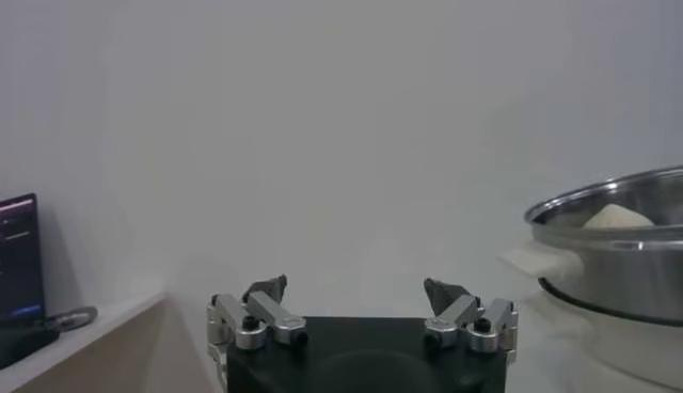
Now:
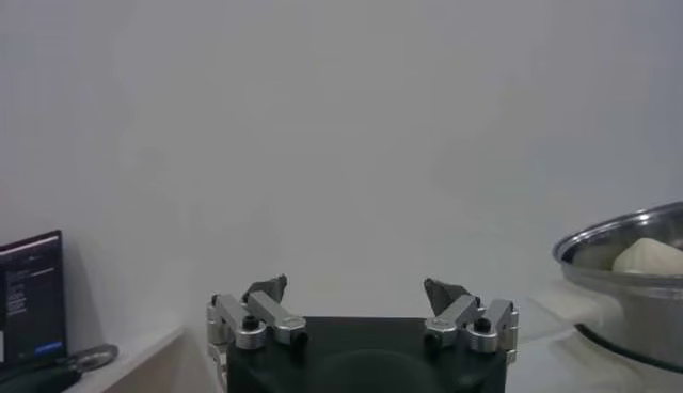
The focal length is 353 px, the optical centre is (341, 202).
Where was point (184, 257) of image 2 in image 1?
[164, 223]
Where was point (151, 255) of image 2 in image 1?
[130, 220]
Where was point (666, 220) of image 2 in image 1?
[633, 188]
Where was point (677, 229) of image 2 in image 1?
[643, 196]
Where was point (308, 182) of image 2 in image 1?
[291, 148]
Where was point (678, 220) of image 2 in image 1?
[644, 188]
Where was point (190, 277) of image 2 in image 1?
[171, 242]
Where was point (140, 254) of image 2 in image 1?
[119, 219]
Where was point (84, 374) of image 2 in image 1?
[62, 334]
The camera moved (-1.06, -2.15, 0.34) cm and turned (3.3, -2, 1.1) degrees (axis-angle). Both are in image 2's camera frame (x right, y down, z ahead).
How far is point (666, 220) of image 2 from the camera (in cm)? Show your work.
Same point in image 1: (633, 188)
Lens distortion: small
Corrected for the turn = (633, 188) rotated by (-3.3, 2, -1.1) degrees = (654, 202)
Parallax in y = 202 - 220 = -18 px
Pixels from centre = 202 - 202 = 0 px
Depth = (focal length · move down - pixels from centre · move ahead) / parallax = (353 · (-2.15) - 0 · 0.34) / (-18) = (-758.95 - 0) / (-18) = -758.95 / (-18) = 42.2 cm
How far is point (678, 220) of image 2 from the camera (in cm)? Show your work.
Same point in image 1: (644, 188)
Lens distortion: small
Corrected for the turn = (644, 188) rotated by (-3.3, 2, -1.1) degrees = (666, 202)
Parallax in y = 202 - 220 = -18 px
Pixels from centre = 202 - 202 = 0 px
Depth = (focal length · move down - pixels from centre · move ahead) / parallax = (353 · (-2.15) - 0 · 0.34) / (-18) = (-758.95 - 0) / (-18) = -758.95 / (-18) = 42.2 cm
